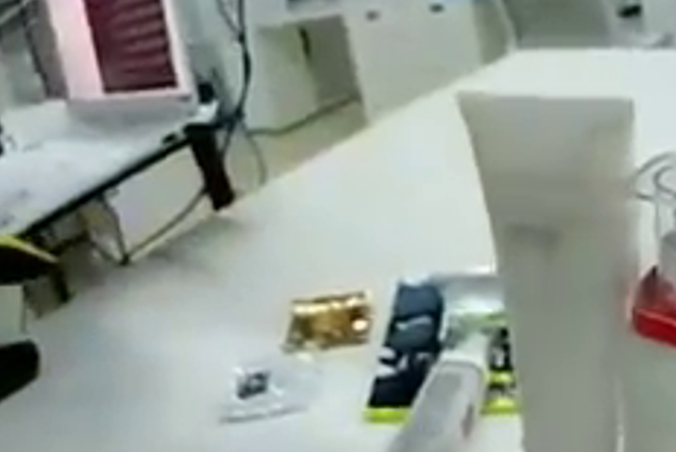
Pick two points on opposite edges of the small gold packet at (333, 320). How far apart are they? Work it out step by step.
True span ≈ 6.4 cm
Endpoints: (289, 320), (371, 320)
Span in pixels = 371 − 289 = 82 px
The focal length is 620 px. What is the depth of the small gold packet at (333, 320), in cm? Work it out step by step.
Distance = focal length × true span / span in pixels = 620 × 6.4 / 82 = 48.4 cm
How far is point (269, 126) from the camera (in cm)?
390.8
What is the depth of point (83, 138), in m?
0.681
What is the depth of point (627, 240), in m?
0.180
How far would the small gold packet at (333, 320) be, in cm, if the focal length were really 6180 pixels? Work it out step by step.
Distance = focal length × true span / span in pixels = 6180 × 6.4 / 82 = 482.3 cm
